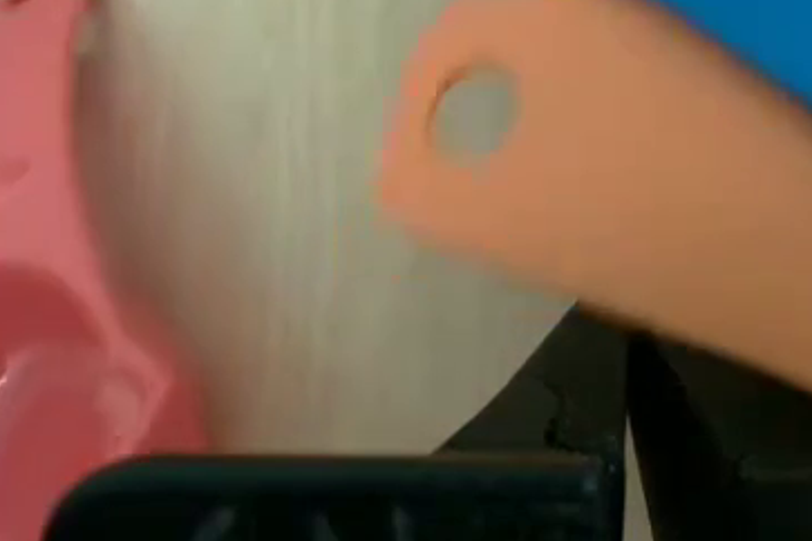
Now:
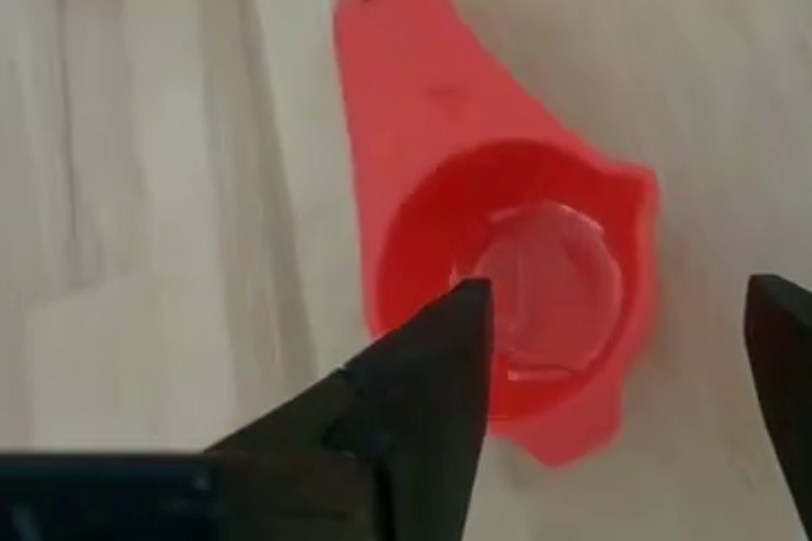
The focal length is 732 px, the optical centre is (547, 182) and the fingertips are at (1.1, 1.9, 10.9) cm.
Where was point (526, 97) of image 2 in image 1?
[81, 206]
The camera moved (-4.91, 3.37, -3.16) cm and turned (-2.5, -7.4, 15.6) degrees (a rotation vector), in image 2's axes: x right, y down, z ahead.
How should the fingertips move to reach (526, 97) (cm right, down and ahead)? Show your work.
In image 1: (81, 206)
Lens distortion: small
Corrected for the turn = (81, 206) rotated by (2.5, 7.4, -15.6) degrees = (222, 277)
Disparity in x = 222 - 526 = -304 px
Pixels from centre = 222 - 547 = -325 px
Depth = (focal length · move right - pixels from centre · move ahead) / disparity = (732 · (-4.91) - (-325) · (-3.16)) / (-304) = (-3594.12 - 1027) / (-304) = -4621.12 / (-304) = 15.2 cm
Right of the camera = (x - centre x) · depth / focal length = (526 - 547) · 15.2 / 732 = -0.4 cm
Down from the camera = (y - centre y) · depth / focal length = (97 - 182) · 15.2 / 732 = -1.8 cm
From the fingertips = (right, down, depth) - fingertips = (-0.4, -1.8, 15.2) - (1.1, 1.9, 10.9) = (-1.5, -3.7, 4.3) cm
Between the fingers? no
